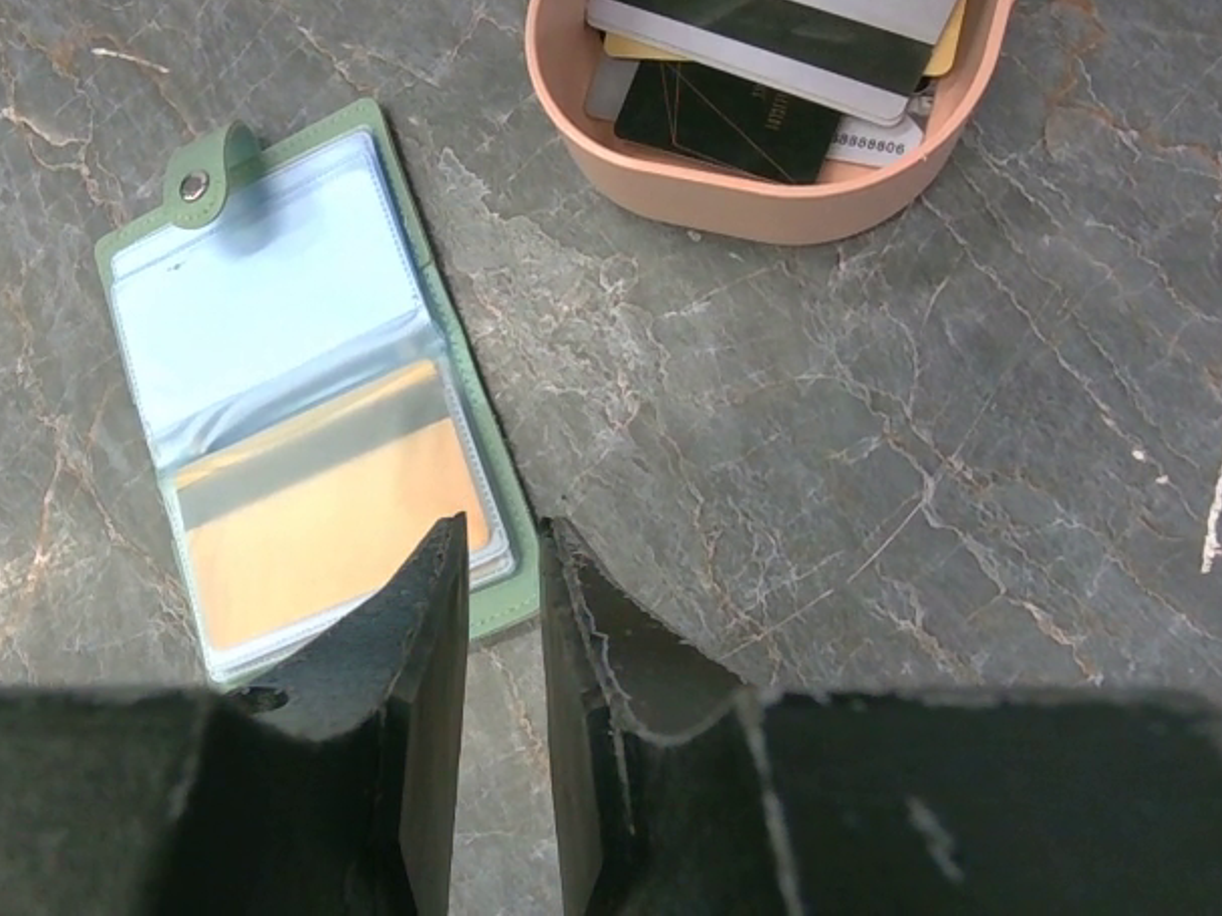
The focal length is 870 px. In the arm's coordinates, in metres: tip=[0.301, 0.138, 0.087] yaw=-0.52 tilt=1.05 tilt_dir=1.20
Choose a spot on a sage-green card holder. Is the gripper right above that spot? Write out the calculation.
Sage-green card holder: pixel (323, 433)
Going straight down, the gripper lands at: (580, 544)
Error right in the picture ≈ -0.070 m
Error up in the picture ≈ 0.030 m
Picture right, in the arm's axes = (cos(yaw), sin(yaw)) = (cos(-0.52), sin(-0.52)) = (0.868, -0.497)
Picture up, in the arm's axes = (-sin(yaw), cos(yaw)) = (0.497, 0.868)
Move = error right * picture right + error up * picture up = -0.070 * (0.868, -0.497) + 0.030 * (0.497, 0.868) = (-0.046, 0.061) m
Target = tip + move = (0.301, 0.138) + (-0.046, 0.061) = (0.255, 0.199) m
Length of the move = sqrt((-0.046)^2 + 0.061^2) = 0.076 m
Lined up (within 0.02 m)? 0.076 >= 0.02, so no
